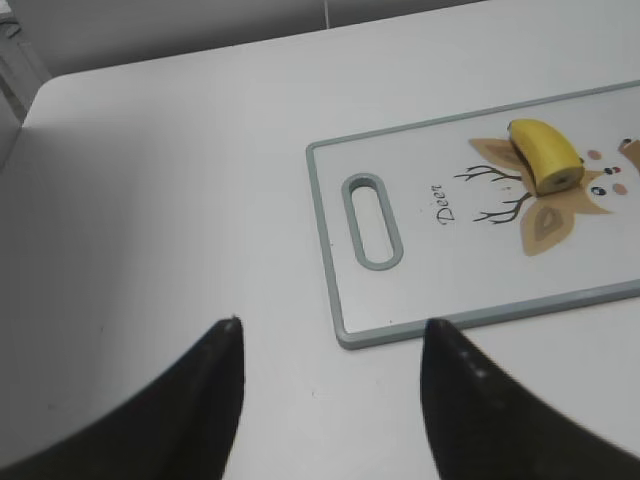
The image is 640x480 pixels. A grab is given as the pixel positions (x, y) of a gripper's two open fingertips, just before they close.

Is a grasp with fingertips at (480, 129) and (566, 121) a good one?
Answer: No

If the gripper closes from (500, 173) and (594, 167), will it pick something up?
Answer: Yes

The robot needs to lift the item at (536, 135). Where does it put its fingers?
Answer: [[495, 168], [590, 158]]

